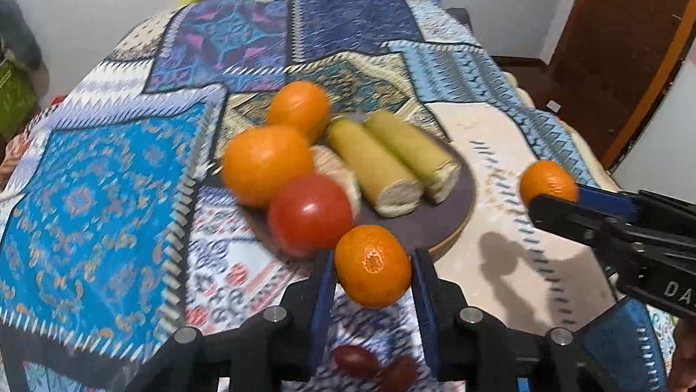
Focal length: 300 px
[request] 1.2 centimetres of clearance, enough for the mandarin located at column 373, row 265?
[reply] No
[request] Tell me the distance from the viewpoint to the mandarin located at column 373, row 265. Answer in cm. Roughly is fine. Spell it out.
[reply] Ten centimetres
